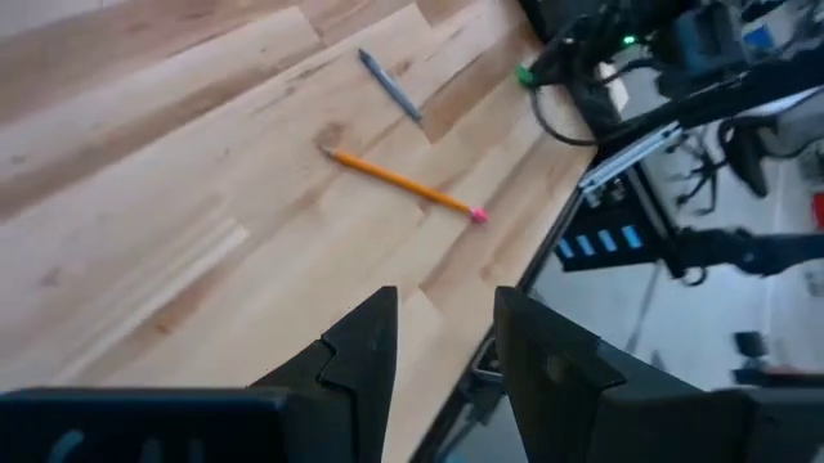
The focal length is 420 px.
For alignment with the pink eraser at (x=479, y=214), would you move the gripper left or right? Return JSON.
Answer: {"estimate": "right"}
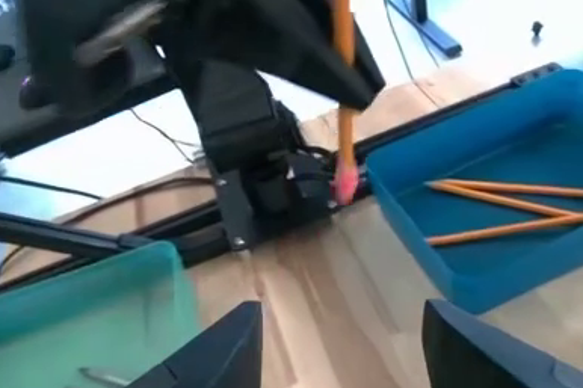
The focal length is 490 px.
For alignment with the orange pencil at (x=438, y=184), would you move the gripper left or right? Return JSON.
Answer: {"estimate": "right"}
